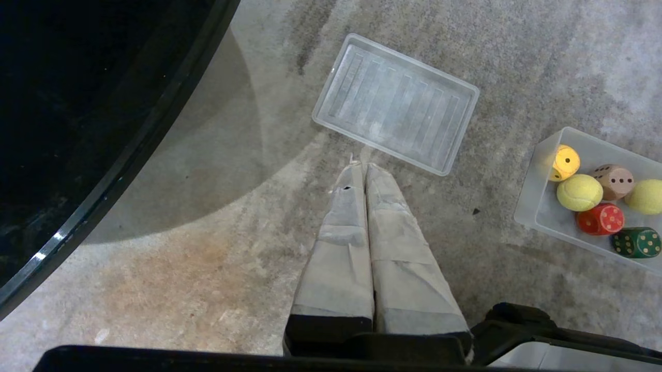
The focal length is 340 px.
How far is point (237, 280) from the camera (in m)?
0.58
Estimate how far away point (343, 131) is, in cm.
61.5
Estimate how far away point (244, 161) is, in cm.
60.3
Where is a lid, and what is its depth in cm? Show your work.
Location: (395, 103)
Opposite edges: (329, 75), (464, 134)
Size in pixels = sqrt((464 - 329)**2 + (134 - 75)**2) = 147 px
True size ~ 27.7 cm
Distance = focal length * true size / size in pixels = 340 * 27.7 / 147 = 64.1 cm
